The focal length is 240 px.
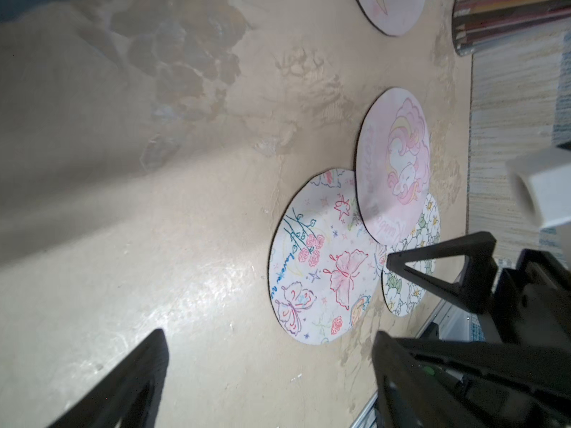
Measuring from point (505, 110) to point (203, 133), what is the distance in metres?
0.541

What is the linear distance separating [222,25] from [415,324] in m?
0.451

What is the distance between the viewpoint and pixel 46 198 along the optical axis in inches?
4.38

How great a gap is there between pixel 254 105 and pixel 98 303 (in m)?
0.149

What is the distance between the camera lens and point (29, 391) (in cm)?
11.8

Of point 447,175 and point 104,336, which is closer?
point 104,336

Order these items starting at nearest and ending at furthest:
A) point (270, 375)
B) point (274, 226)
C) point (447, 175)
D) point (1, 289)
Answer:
point (1, 289), point (274, 226), point (270, 375), point (447, 175)

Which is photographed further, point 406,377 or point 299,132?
point 299,132

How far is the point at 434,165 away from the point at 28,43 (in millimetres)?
431

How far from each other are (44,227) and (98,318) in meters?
0.053

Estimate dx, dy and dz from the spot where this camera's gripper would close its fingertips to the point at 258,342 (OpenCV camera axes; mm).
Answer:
(-21, 52, 106)

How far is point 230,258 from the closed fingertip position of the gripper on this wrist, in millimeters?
90

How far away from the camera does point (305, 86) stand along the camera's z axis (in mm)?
195

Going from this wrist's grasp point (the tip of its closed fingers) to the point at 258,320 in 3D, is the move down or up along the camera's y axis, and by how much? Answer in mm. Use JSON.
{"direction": "down", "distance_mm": 34}

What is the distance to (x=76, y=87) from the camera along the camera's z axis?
11.2cm

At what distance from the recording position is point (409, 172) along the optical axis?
0.318 meters

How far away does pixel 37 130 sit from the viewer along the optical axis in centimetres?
10.6

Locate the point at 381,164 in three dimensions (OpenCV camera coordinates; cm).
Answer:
(10.9, -5.3, 27.4)

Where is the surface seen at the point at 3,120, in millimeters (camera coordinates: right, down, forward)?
(-122, -38, 99)

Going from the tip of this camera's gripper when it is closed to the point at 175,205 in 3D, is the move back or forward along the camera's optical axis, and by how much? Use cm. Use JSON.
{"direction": "forward", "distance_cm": 5.1}

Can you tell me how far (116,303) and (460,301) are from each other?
0.264m

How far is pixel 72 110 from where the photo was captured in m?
0.112

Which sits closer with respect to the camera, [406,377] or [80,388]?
[406,377]

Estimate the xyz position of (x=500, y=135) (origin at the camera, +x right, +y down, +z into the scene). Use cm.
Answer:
(39.7, -13.6, 44.9)

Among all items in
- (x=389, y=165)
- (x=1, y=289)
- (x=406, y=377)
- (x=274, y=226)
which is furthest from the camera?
(x=389, y=165)

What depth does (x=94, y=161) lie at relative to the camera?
120 millimetres

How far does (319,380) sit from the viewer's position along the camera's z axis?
26.1cm
